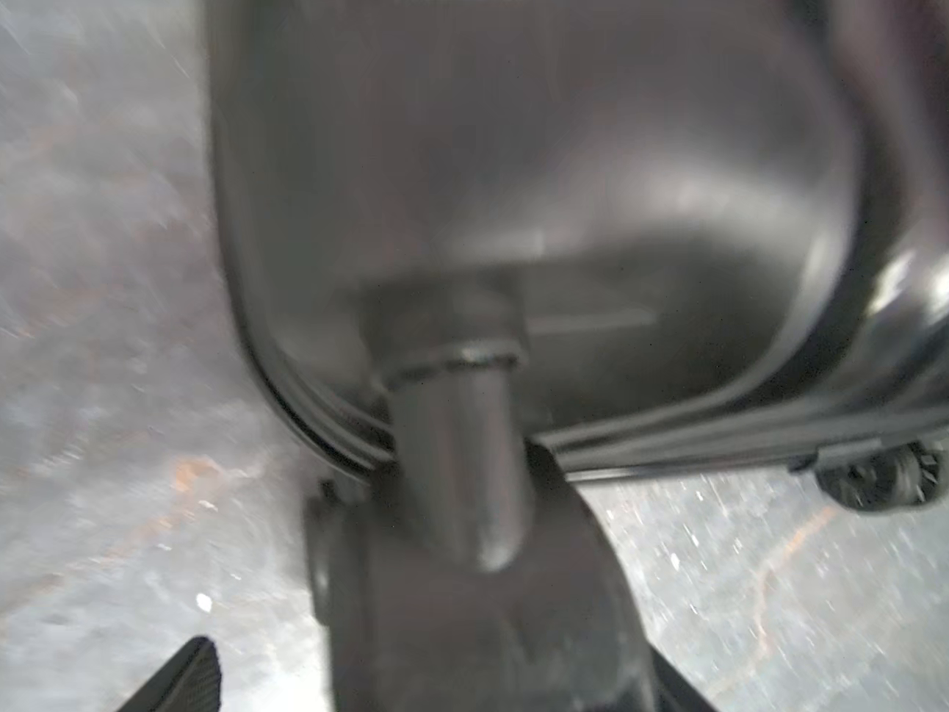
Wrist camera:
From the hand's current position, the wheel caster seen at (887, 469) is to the right.
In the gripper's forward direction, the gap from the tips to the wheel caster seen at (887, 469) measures 7.1 in.
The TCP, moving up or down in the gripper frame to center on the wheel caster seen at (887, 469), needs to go 3.3 in down.
